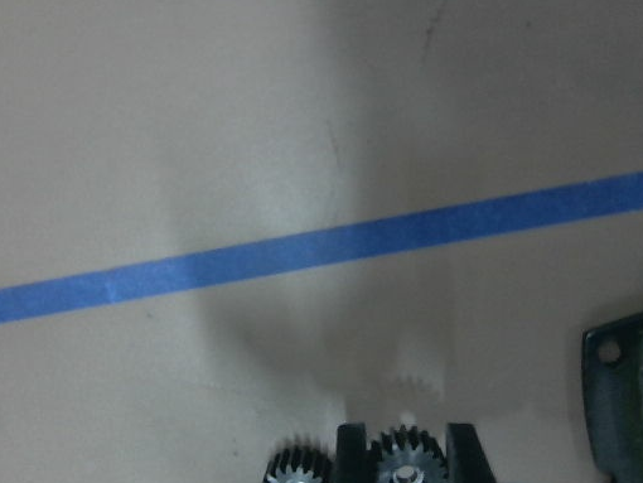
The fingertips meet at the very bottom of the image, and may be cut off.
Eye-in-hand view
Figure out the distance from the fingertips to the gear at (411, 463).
1.2cm, roughly.

